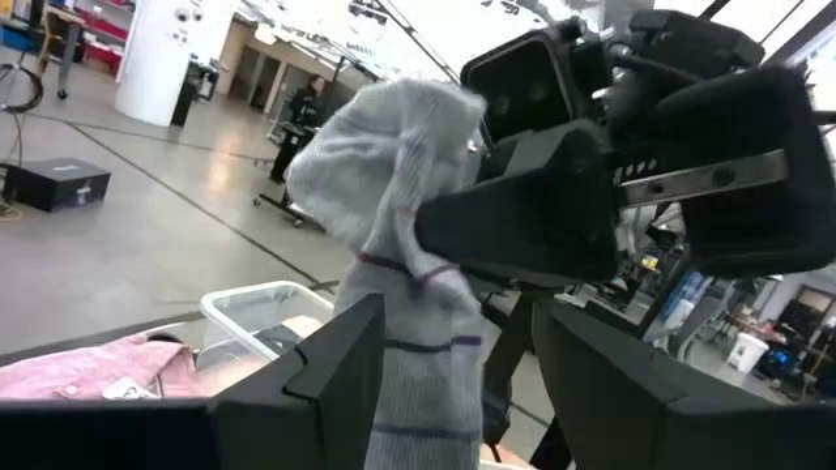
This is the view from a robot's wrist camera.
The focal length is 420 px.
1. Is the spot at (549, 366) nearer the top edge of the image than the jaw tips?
No.
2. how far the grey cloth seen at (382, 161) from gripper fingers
Around 0.049 meters to the grey cloth seen at (382, 161).
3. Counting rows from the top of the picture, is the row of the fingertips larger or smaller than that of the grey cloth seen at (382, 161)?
The row number is larger for the fingertips.
